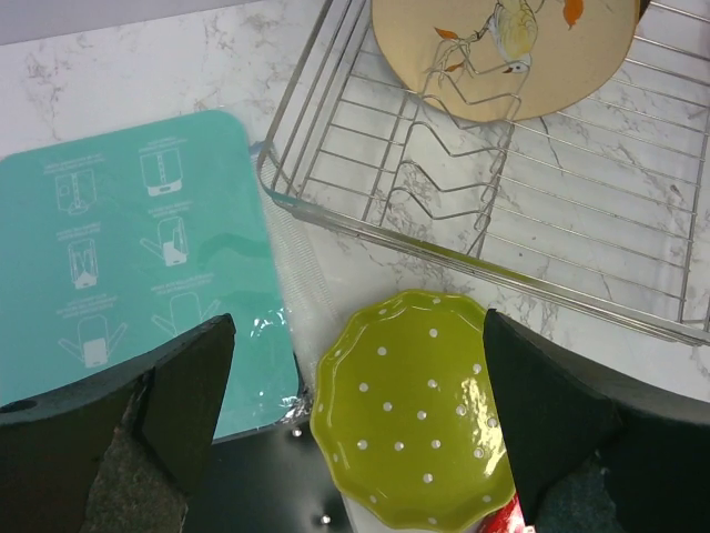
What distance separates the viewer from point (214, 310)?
0.384 m

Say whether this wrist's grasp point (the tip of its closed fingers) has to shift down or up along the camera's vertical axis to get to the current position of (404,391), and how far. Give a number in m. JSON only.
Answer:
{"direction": "down", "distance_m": 0.088}

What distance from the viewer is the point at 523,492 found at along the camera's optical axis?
0.112m

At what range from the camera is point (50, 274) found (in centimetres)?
39.1

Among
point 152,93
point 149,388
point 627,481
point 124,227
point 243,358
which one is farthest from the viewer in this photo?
point 152,93

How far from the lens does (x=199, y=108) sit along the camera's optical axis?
43.8 cm

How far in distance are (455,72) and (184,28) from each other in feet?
0.956

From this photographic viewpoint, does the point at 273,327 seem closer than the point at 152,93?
Yes

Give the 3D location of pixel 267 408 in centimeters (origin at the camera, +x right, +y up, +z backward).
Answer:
(-7.9, -11.8, -36.6)

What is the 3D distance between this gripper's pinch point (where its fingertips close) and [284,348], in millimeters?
245

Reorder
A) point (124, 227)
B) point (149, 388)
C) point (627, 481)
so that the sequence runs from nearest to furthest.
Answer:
point (627, 481)
point (149, 388)
point (124, 227)

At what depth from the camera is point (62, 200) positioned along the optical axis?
0.407 meters

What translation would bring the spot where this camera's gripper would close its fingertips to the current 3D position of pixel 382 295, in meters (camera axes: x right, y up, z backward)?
(0.021, -0.007, -0.255)

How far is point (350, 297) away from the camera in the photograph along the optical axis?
40.3cm

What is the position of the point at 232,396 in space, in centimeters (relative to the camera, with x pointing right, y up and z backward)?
(-10.9, -10.9, -36.7)

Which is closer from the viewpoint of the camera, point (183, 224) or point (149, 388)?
point (149, 388)

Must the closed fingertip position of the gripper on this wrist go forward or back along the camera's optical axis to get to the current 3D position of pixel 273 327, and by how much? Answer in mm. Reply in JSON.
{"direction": "forward", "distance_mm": 235}

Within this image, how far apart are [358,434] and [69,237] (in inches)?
12.57

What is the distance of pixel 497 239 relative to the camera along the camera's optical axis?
42.3 centimetres

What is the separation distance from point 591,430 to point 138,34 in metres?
0.544

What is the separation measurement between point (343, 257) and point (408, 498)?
0.215 meters

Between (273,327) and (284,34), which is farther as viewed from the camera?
(284,34)

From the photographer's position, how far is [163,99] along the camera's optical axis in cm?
43.9

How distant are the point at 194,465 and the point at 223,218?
0.320m

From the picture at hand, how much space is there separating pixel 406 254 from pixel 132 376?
342 millimetres

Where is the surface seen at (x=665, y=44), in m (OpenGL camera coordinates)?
(0.343, 0.252, -0.486)

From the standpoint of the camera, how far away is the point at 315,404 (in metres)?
0.356
